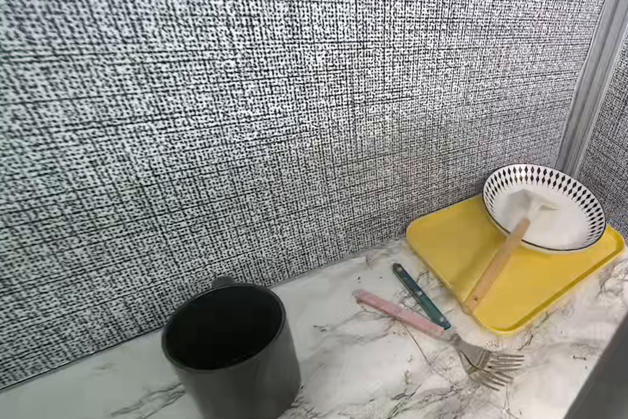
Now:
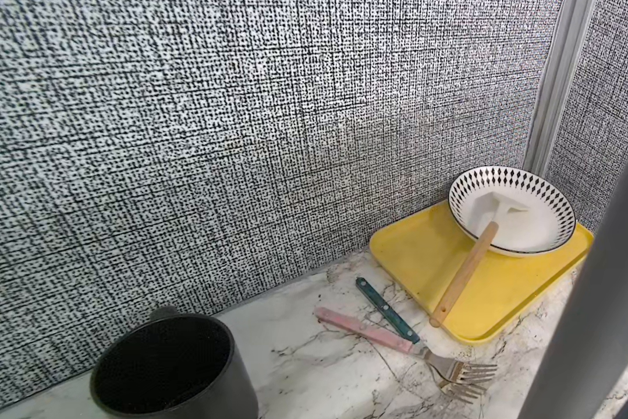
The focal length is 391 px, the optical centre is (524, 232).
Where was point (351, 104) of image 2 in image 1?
[398, 98]
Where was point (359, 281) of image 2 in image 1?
[396, 266]
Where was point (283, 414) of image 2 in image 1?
[322, 385]
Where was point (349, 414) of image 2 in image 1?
[382, 390]
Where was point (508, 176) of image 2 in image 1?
[541, 174]
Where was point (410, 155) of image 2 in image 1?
[448, 149]
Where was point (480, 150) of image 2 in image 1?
[515, 148]
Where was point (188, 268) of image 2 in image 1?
[243, 244]
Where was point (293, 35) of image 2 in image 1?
[350, 30]
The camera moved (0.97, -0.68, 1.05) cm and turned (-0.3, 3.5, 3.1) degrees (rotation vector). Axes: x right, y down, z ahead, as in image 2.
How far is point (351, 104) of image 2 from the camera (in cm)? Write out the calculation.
Match in image 1: (398, 98)
Lens distortion: small, but non-square pixels can throw off triangulation
Depth ≈ 43.4 cm
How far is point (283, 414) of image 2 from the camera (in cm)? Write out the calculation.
Match in image 1: (322, 385)
Lens distortion: small, but non-square pixels can throw off triangulation
Depth ≈ 35.5 cm
